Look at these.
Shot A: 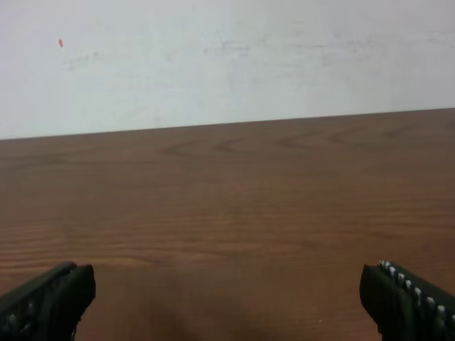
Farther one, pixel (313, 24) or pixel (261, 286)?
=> pixel (313, 24)
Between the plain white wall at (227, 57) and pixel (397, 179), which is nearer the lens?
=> pixel (397, 179)
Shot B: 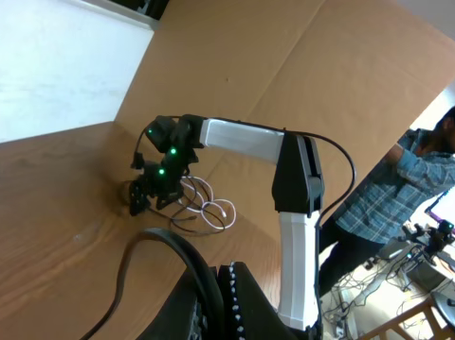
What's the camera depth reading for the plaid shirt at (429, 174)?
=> roughly 138.0 cm
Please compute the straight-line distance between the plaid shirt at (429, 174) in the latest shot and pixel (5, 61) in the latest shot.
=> roughly 156.8 cm
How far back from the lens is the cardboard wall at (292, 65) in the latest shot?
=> roughly 92.8 cm
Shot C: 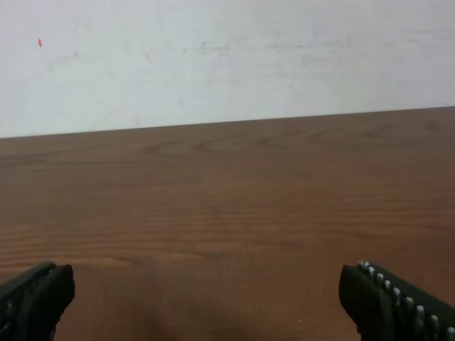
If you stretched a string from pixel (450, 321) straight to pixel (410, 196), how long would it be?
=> roughly 40.6 cm
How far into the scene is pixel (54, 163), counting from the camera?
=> roughly 47.6 cm
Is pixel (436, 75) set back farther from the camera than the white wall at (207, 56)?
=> yes
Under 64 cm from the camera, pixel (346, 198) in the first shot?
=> yes
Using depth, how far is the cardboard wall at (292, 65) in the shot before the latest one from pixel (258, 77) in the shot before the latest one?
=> roughly 10.8 cm
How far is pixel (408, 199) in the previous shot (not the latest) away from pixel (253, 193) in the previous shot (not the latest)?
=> roughly 86.4 cm
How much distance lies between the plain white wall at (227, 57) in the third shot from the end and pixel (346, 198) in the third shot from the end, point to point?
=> roughly 32.0 cm
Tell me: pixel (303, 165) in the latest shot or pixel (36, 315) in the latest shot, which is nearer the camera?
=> pixel (36, 315) in the latest shot
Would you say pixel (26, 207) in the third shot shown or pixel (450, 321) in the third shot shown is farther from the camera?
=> pixel (26, 207) in the third shot shown
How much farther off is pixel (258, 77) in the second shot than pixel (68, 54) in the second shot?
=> roughly 23.0 cm
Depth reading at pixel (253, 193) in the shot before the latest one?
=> roughly 108.2 cm
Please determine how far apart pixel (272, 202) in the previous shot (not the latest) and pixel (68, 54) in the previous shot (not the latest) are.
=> roughly 75.3 cm
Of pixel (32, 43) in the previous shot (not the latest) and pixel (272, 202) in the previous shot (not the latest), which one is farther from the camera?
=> pixel (272, 202) in the previous shot (not the latest)
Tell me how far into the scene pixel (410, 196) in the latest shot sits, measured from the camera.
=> roughly 41.9 cm
